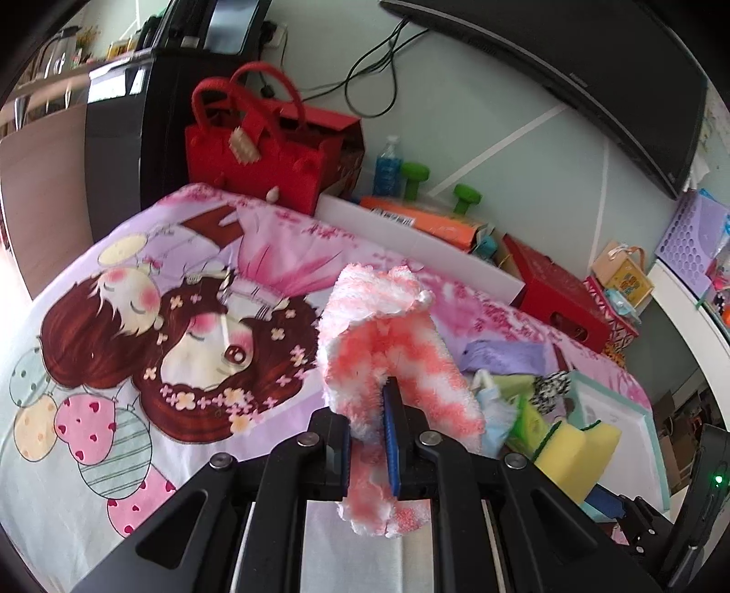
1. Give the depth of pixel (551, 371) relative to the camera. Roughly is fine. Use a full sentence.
The camera sees pixel (551, 371) at a depth of 0.36 m.
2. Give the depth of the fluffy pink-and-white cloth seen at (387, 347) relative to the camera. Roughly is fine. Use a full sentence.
The camera sees the fluffy pink-and-white cloth seen at (387, 347) at a depth of 0.11 m.
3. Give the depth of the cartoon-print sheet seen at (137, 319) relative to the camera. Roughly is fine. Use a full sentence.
The camera sees the cartoon-print sheet seen at (137, 319) at a depth of 0.20 m.
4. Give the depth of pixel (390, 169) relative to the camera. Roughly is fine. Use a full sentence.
The camera sees pixel (390, 169) at a depth of 0.62 m.
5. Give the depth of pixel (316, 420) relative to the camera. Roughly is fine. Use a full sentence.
The camera sees pixel (316, 420) at a depth of 0.09 m.
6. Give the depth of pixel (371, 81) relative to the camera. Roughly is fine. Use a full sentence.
The camera sees pixel (371, 81) at a depth of 0.53 m.
